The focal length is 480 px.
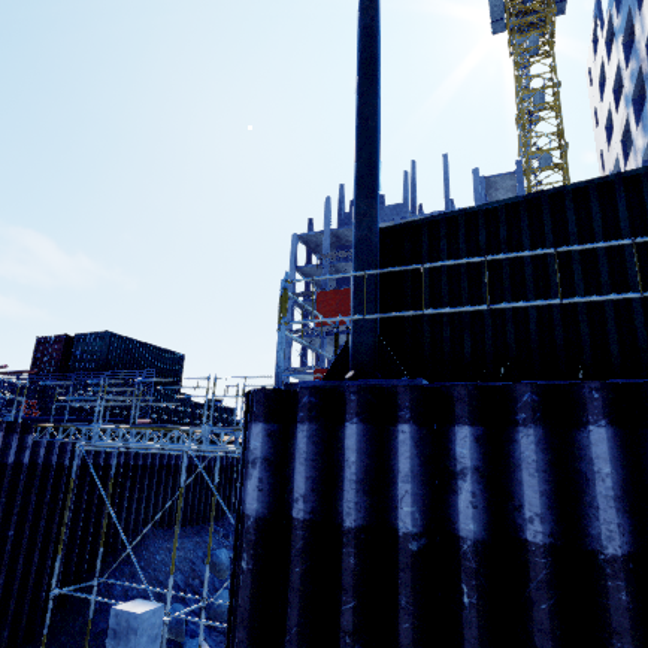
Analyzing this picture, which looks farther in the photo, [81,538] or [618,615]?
[81,538]

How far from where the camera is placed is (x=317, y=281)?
56993 millimetres

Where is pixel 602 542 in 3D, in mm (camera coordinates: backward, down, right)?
(-3523, 1581, 2013)

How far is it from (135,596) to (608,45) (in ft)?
138

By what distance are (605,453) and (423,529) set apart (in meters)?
1.55

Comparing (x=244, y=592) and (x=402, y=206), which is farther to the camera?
(x=402, y=206)

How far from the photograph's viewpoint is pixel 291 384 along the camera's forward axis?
17.3 feet

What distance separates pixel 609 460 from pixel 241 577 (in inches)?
131

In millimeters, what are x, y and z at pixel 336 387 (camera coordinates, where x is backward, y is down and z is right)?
(-4970, 654, 126)

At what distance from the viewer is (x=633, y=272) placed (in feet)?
17.0

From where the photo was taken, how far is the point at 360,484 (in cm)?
434

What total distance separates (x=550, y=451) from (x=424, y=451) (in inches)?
39.5

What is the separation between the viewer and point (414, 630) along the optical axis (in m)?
3.85

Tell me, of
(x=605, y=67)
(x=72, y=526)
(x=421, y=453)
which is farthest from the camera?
(x=605, y=67)

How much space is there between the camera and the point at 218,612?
1807 cm

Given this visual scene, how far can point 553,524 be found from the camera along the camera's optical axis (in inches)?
147

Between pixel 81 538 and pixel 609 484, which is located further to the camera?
pixel 81 538

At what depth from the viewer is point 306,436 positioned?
4.62 metres

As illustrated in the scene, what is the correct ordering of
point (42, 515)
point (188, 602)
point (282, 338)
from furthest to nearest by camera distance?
1. point (188, 602)
2. point (42, 515)
3. point (282, 338)

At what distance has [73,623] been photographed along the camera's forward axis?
15.6 meters

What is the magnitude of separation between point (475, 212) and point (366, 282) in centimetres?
193

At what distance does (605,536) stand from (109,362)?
25006mm

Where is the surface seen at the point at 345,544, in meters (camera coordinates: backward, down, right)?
(-4.21, 1.92, 0.18)
